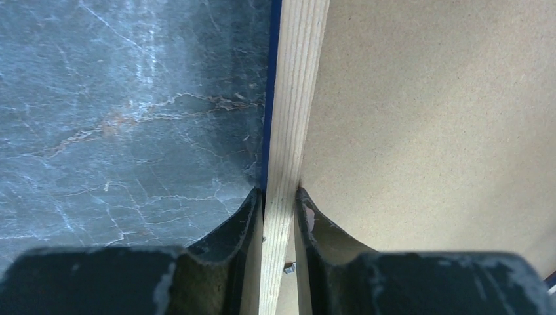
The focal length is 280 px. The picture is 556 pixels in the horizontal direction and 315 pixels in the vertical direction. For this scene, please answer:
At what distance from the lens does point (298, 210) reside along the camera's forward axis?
0.107 metres

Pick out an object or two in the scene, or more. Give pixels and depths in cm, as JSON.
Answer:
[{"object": "brown backing board", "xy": [427, 118], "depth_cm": 14.4}]

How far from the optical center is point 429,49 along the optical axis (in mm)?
121

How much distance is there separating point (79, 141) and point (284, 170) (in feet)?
0.299

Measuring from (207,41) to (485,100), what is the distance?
0.138 metres

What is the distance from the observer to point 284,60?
0.109 metres

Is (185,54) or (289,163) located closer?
(185,54)

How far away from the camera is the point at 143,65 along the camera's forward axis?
0.345 feet

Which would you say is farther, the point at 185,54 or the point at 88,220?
the point at 88,220

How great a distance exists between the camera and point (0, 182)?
123 mm

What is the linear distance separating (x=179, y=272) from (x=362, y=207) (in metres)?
0.160

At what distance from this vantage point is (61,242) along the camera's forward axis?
0.500 feet

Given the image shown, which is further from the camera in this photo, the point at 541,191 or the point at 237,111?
the point at 541,191

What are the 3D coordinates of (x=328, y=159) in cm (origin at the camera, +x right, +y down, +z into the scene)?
(2.4, 0.1, 14.9)

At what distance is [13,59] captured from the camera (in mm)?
96

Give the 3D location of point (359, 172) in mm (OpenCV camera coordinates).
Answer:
(43, 8, 160)

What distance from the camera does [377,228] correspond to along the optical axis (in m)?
0.196
